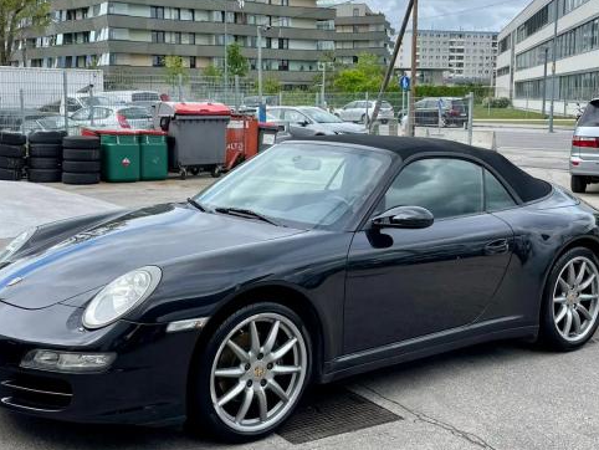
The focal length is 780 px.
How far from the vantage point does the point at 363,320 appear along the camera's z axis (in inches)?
158

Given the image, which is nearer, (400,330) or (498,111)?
(400,330)

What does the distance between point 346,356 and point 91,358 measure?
1.34 metres

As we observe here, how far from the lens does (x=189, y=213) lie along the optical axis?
14.7ft

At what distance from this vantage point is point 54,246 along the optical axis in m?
4.13

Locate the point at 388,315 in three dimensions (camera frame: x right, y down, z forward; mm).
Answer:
(466, 472, 4107)

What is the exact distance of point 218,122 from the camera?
16.2m

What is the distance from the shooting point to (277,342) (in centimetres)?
375

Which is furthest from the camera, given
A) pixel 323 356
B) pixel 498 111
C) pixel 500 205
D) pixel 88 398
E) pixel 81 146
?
pixel 498 111

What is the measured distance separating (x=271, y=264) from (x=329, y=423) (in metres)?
0.87

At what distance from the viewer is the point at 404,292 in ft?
13.7

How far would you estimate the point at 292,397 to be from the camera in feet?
12.3

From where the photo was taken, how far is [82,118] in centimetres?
1848

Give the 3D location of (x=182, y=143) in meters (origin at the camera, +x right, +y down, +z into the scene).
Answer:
(-2.37, -1.64, 15.73)

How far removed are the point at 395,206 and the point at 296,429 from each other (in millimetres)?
1308

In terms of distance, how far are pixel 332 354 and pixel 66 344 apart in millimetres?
1329

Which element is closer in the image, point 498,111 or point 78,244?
point 78,244

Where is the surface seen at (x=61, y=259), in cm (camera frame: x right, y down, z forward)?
(-117, 17, 385)

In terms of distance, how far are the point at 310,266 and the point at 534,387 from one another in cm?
162

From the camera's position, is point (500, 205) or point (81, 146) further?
point (81, 146)

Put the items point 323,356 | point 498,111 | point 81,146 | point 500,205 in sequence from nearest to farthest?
1. point 323,356
2. point 500,205
3. point 81,146
4. point 498,111

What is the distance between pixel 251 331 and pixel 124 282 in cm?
61

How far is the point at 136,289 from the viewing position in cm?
340
